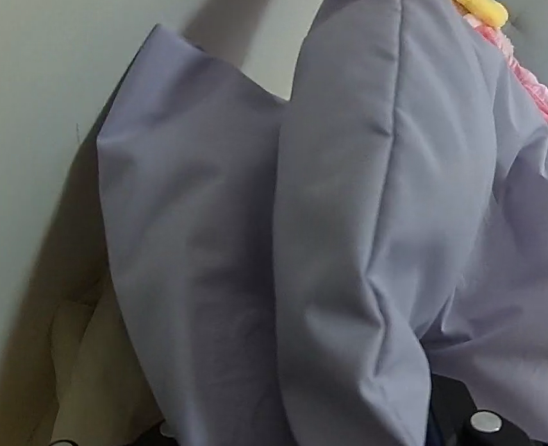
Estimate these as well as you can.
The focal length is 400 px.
Prompt: Distance of the spot at <312, 298> from camera < 4 centimetres?
Response: no

Prompt: What's the depth of the spot at <130, 189> in this frame? Measure in centimetres.
Response: around 9.2 centimetres

Prompt: So how far away from us is the spot at <388, 79> in this picture? Measure in centimetres.
Response: around 7.6 centimetres

Prompt: How far from the camera would you say the spot at <460, 414> is? Measure in centimetres.
Response: around 7.1 centimetres

Prompt: I want to know how far the spot at <388, 79> is from the spot at <130, 189>. Measure in centimetres.
Response: around 6.4 centimetres

